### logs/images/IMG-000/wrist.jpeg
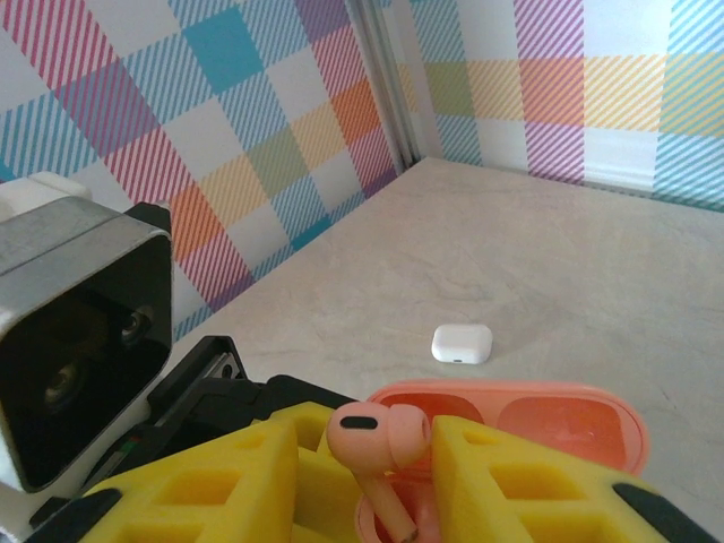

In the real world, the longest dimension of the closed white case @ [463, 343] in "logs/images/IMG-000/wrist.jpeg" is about 6cm.
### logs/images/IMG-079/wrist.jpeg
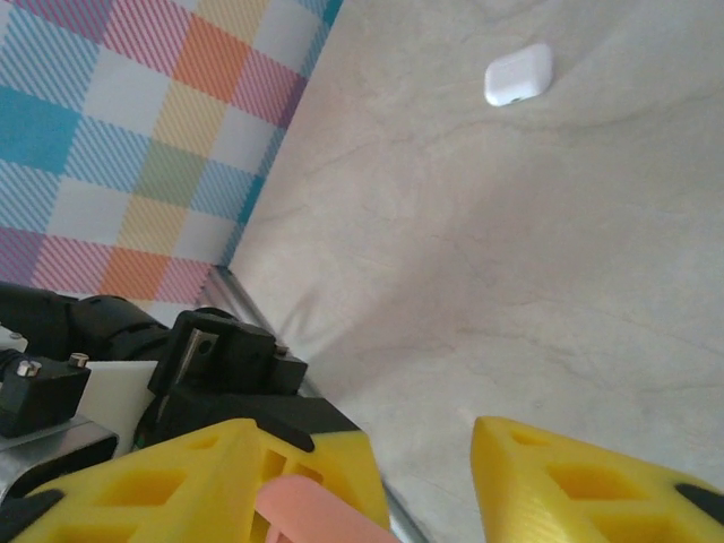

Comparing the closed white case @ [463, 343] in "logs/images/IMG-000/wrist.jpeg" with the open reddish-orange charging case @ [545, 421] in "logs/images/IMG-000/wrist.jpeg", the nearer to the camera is the open reddish-orange charging case.
